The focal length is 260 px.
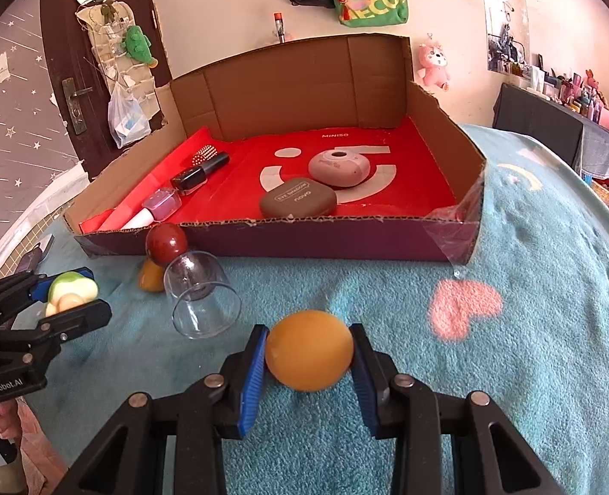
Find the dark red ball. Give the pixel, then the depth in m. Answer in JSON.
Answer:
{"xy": [165, 242], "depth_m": 0.133}

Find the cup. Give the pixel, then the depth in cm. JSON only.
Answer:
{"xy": [202, 302], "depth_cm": 15.6}

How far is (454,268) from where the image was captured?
0.467 ft

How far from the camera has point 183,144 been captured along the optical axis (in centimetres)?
32.3

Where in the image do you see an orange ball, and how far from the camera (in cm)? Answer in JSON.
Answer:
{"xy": [309, 349], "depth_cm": 10.1}

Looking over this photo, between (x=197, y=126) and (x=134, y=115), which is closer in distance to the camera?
(x=197, y=126)

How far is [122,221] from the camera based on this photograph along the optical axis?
0.234 m

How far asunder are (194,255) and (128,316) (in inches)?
2.96

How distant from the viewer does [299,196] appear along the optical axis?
0.617ft

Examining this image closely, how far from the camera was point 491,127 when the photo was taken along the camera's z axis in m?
1.101

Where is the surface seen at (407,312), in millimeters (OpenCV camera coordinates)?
(54, 33, 128)

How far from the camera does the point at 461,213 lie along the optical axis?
0.358ft

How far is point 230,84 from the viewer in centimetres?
31.8

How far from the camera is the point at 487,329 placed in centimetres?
10.8

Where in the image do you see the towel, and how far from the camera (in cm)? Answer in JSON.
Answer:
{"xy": [520, 353], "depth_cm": 9.2}

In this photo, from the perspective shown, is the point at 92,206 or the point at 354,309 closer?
the point at 354,309

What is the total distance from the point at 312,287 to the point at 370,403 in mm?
86

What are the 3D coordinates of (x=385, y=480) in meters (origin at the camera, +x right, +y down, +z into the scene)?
(0.032, 0.091, 0.069)

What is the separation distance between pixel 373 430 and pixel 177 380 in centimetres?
10.7

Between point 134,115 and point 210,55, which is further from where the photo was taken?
point 210,55

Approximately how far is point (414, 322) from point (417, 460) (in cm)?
8.7
